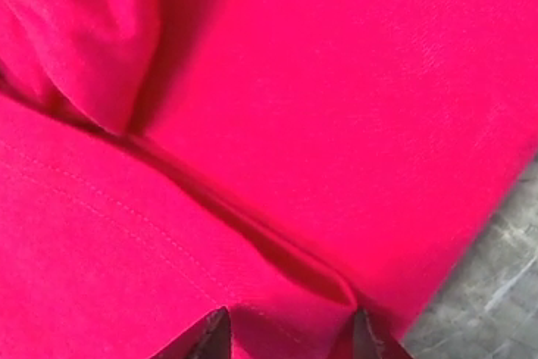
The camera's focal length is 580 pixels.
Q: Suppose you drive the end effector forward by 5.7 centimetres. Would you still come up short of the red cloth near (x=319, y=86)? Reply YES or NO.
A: NO.
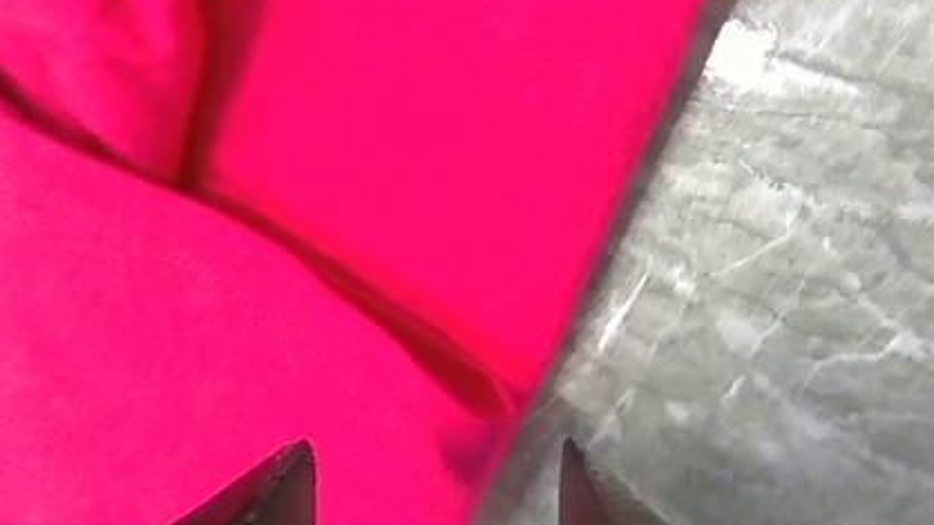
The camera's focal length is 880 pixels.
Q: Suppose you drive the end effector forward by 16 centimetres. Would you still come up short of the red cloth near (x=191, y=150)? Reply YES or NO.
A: NO.
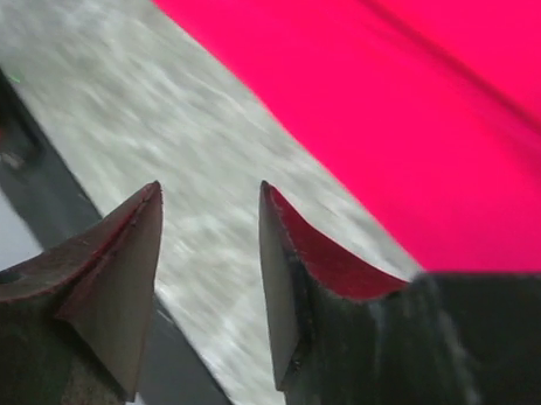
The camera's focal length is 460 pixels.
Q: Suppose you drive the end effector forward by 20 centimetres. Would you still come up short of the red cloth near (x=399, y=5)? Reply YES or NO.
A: NO.
